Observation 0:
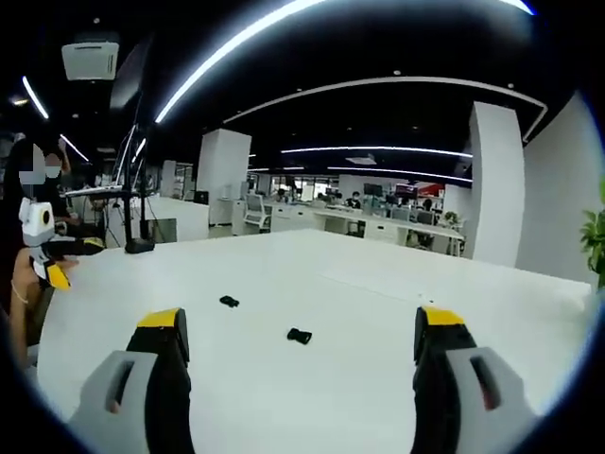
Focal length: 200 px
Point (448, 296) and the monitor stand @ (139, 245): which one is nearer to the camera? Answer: Point (448, 296), it seems.
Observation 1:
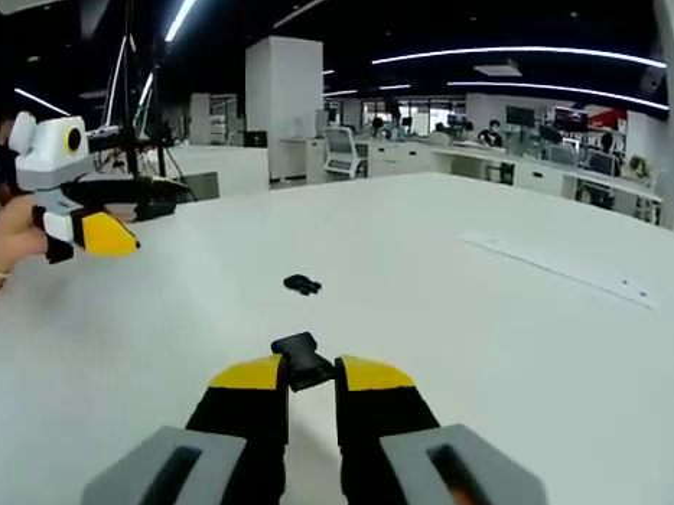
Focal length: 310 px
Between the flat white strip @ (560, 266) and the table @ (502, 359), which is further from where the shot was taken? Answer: the flat white strip
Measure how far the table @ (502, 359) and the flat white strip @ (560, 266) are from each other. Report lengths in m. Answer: approx 0.213 m
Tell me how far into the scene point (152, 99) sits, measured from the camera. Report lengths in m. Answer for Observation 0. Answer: It's roughly 2.533 m from the lens.
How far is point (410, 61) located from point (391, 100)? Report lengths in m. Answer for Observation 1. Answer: Just about 0.903 m.
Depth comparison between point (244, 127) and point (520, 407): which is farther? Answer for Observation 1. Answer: Point (244, 127) is deeper.
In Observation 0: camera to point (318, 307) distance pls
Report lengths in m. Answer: Around 0.317 m.
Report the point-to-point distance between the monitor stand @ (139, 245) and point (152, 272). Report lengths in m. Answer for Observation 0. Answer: Around 0.168 m, point to point.
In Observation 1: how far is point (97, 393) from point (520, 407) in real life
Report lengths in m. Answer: I get 0.253 m.
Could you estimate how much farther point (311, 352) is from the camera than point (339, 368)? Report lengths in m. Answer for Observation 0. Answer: by 0.027 m
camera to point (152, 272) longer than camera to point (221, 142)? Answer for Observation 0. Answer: No.
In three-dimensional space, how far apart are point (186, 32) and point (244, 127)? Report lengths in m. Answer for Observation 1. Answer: Looks like 2.081 m.
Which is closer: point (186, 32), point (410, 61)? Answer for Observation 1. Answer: Point (186, 32).
